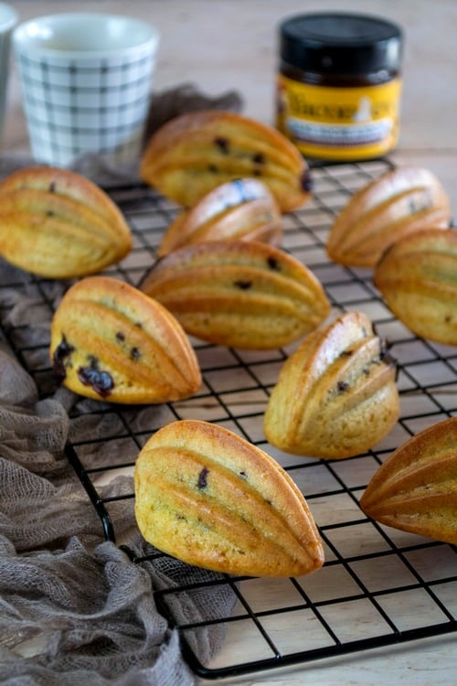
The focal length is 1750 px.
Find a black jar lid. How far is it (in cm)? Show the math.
Location: (340, 43)
Endpoints: (280, 39), (401, 47)
Size in the image = √((401 − 280)² + (47 − 39)²) = 121 px
Actual size ≈ 6.4 cm
Distance from the camera = focal length × actual size / size in the image = 1750 × 6.4 / 121 = 92.6 cm
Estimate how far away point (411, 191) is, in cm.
83.0
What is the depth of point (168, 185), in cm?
87.7
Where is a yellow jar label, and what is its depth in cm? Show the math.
Location: (339, 118)
Endpoints: (278, 113), (398, 123)
Size in the image = √((398 − 278)² + (123 − 113)²) = 120 px
Actual size ≈ 6.4 cm
Distance from the camera = focal length × actual size / size in the image = 1750 × 6.4 / 120 = 93.3 cm
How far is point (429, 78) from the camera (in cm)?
109.5
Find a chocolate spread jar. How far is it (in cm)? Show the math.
Location: (339, 85)
Endpoints: (334, 14), (346, 160)
Size in the image = √((346 − 334)² + (160 − 14)²) = 146 px
Actual size ≈ 7.8 cm
Distance from the camera = focal length × actual size / size in the image = 1750 × 7.8 / 146 = 93.5 cm
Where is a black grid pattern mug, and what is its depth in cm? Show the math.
Location: (86, 84)
Endpoints: (71, 163), (90, 13)
Size in the image = √((90 − 71)² + (163 − 13)²) = 151 px
Actual size ≈ 7.9 cm
Distance from the camera = focal length × actual size / size in the image = 1750 × 7.9 / 151 = 91.6 cm
